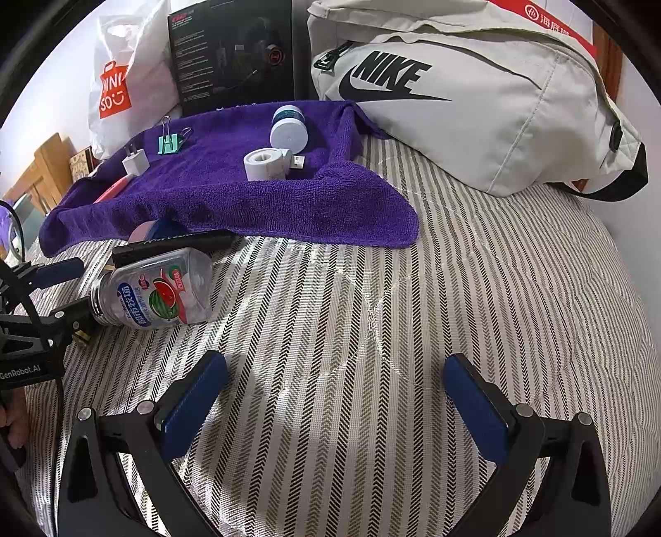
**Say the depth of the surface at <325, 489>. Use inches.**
3.0 in.

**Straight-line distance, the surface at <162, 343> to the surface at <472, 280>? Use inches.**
7.2 in.

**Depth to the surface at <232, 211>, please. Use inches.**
5.6 in.

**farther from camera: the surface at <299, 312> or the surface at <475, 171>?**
The surface at <475, 171>.

